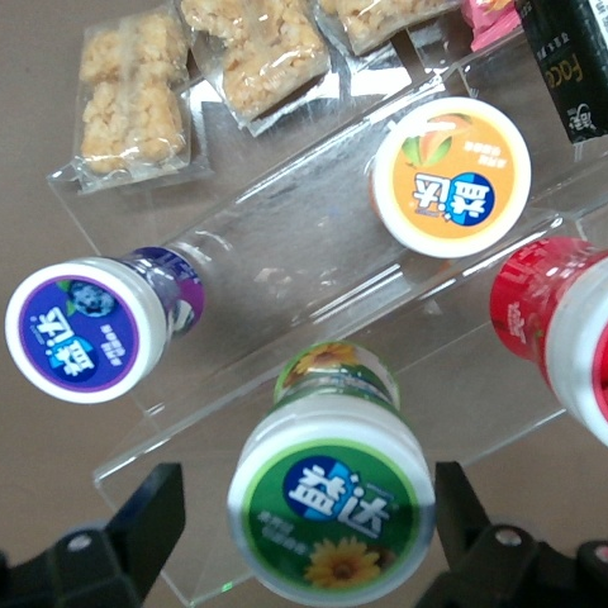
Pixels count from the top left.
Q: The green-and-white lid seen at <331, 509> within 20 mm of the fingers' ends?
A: No
